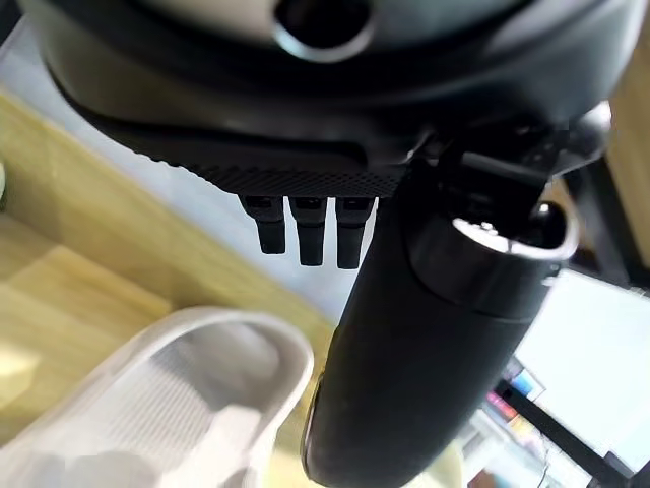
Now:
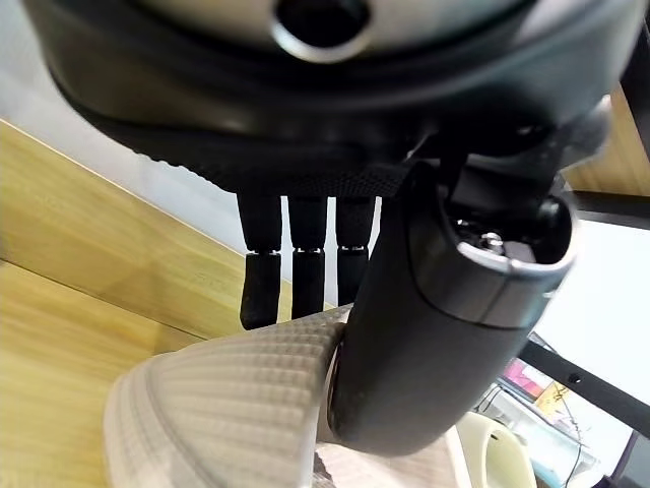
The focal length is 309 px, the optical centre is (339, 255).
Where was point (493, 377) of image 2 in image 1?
on the gripper
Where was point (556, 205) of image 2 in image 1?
on the gripper
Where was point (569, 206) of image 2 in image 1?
on the gripper
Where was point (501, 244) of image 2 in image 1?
on the gripper
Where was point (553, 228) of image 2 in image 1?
on the gripper
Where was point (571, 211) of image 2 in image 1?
on the gripper
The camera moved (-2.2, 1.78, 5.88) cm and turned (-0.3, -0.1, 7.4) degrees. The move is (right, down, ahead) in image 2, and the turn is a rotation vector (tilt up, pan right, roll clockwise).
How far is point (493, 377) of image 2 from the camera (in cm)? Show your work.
Same point in image 1: it moves with the camera, so can't triangulate
Depth by eye ~ 6.3 cm
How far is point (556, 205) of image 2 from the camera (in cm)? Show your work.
Same point in image 1: it moves with the camera, so can't triangulate
Depth by eye ~ 5.5 cm
